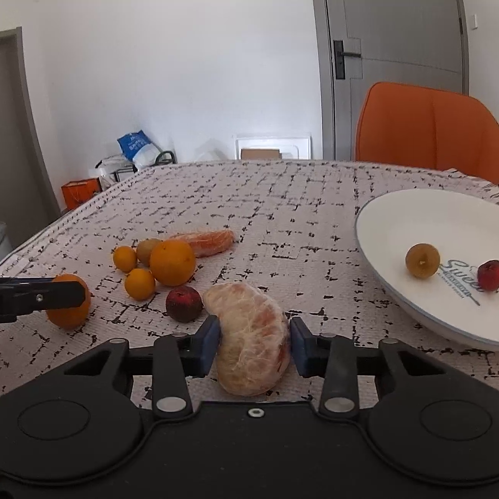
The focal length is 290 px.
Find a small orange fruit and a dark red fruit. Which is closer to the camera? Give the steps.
Small orange fruit: pixel (172, 257), depth ≈ 21.2 cm
Dark red fruit: pixel (182, 304), depth ≈ 18.5 cm
Comparison: 18.5 < 21.2
Answer: dark red fruit
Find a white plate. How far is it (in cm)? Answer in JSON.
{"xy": [470, 231], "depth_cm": 22.2}
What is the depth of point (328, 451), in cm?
4.3
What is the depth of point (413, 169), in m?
0.406
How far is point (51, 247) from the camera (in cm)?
30.9
